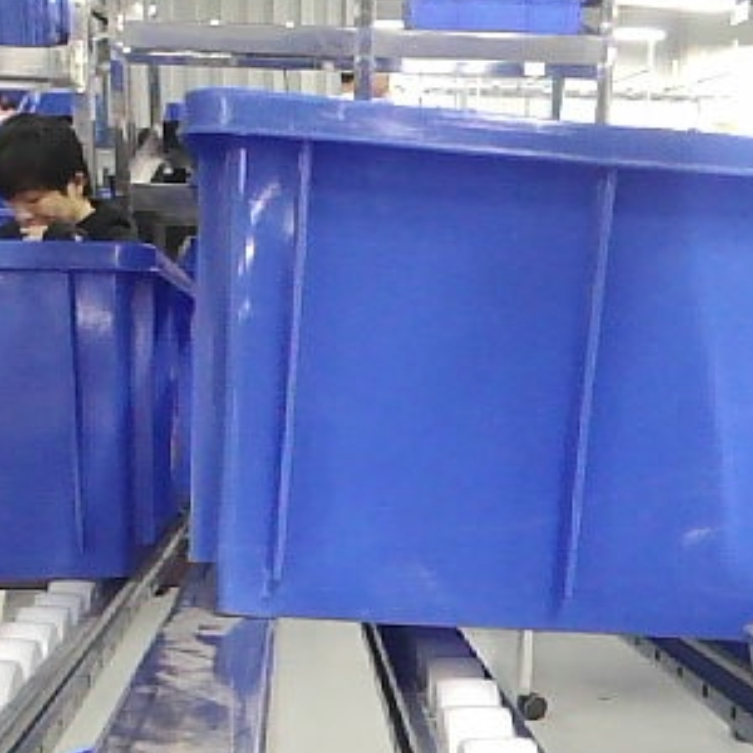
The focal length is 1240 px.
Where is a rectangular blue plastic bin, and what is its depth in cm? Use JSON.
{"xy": [535, 377], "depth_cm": 41.1}
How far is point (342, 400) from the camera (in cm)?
40.6
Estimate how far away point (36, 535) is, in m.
0.66
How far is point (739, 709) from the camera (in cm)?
51.9
